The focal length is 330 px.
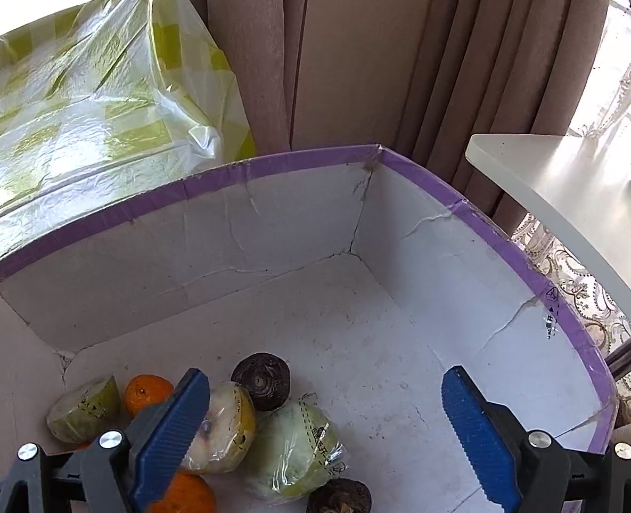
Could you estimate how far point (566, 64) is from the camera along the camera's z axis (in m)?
0.367

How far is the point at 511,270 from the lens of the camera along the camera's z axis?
0.181 m

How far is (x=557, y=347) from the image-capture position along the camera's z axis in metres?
0.153

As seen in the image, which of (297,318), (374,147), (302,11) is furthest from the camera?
(302,11)

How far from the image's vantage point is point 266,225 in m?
0.242

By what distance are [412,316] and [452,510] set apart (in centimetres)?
16.1

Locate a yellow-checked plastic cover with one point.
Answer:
(47,146)

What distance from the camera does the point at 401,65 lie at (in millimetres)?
634

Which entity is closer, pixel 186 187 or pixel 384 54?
pixel 186 187

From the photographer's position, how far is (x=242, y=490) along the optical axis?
16.6 cm

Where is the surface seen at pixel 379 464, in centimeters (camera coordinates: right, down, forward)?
(4.2, 13.9, 18.6)

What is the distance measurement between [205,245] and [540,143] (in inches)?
15.21

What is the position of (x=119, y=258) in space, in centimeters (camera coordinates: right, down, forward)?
(-12.9, -0.2, 18.8)

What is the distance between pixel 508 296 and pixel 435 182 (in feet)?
0.297

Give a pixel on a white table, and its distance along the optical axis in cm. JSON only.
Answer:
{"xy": [590, 210], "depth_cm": 22.3}

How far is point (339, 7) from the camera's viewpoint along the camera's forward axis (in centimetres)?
47.7

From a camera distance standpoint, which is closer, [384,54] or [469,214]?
[469,214]

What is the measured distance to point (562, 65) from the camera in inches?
14.74

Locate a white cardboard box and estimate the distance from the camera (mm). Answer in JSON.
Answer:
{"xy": [270, 231], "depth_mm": 248}

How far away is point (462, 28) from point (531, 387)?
0.665 metres
